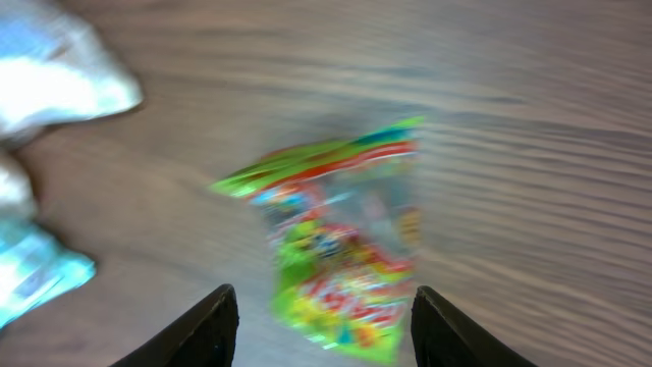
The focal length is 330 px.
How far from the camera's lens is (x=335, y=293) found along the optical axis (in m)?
0.232

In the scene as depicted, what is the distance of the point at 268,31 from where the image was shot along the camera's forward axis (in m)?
0.240

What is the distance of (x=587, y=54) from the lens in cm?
22.8

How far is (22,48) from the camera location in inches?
8.07

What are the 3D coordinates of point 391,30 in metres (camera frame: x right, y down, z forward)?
(0.049, -0.108, 0.235)

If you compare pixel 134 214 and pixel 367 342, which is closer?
pixel 367 342

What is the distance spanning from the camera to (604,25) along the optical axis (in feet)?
0.741

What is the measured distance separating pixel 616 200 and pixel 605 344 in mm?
108

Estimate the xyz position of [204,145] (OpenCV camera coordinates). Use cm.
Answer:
(-9.0, -2.8, 25.0)

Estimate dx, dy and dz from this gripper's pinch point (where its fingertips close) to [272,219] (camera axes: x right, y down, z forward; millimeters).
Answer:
(-38, -6, 155)

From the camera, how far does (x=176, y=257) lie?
0.849 ft

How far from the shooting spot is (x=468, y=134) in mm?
237

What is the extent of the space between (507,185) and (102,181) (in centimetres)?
30.8

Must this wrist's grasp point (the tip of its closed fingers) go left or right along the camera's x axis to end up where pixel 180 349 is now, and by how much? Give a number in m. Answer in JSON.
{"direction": "left", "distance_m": 0.026}

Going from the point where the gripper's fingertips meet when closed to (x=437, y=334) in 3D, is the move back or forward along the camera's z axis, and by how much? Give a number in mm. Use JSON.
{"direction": "back", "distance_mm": 20}

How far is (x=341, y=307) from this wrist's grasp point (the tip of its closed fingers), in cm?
14.8

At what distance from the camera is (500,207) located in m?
0.240

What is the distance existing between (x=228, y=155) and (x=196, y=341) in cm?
19.6

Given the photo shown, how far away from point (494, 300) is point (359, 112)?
173mm

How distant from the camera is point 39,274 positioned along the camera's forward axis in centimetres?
23.4

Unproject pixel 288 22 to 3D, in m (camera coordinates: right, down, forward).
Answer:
(-0.025, -0.115, 0.239)

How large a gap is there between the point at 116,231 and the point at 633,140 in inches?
15.35

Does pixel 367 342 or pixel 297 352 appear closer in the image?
pixel 367 342

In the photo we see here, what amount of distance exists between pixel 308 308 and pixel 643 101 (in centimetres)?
27.6

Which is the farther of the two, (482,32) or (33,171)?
(33,171)
